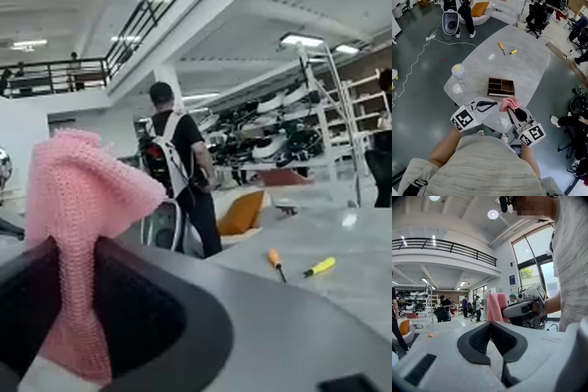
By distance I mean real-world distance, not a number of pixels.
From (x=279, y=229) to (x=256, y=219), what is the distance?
1532 mm

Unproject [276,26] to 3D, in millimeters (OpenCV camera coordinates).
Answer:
(1565, -2558, 3565)

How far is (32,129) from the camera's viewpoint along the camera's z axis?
3.139 metres

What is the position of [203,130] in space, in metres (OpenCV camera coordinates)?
(0.134, -0.857, 3.334)

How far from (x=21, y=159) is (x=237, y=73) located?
16.482 feet

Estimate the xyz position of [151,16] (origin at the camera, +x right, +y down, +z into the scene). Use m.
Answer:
(-0.486, -2.909, 3.282)

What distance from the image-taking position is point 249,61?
5086 mm

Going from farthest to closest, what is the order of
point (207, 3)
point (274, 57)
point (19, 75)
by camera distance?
point (274, 57)
point (19, 75)
point (207, 3)

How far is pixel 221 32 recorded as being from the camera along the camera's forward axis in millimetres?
3372

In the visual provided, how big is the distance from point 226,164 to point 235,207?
2.092 ft

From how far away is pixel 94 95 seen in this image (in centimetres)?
484.2

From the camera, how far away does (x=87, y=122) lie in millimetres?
5368

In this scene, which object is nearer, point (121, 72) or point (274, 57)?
point (121, 72)

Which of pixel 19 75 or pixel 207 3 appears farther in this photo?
pixel 19 75

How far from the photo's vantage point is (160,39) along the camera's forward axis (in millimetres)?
3040

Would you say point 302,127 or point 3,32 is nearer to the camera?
point 302,127

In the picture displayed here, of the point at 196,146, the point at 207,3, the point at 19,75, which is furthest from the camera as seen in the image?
the point at 19,75

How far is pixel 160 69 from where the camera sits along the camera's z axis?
3.392 metres

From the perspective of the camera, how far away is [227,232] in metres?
2.606

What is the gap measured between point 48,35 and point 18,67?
118.57 inches

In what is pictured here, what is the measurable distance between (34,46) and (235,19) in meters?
6.927

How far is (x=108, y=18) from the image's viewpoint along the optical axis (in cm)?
583.5

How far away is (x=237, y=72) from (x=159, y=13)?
239.4 centimetres
